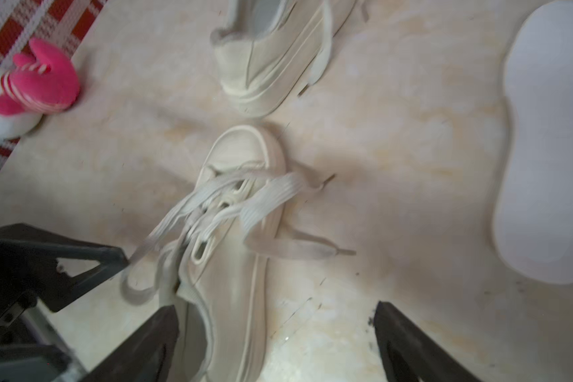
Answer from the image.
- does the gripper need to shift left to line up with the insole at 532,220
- No.
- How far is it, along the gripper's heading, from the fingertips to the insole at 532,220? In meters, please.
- 0.089 m.
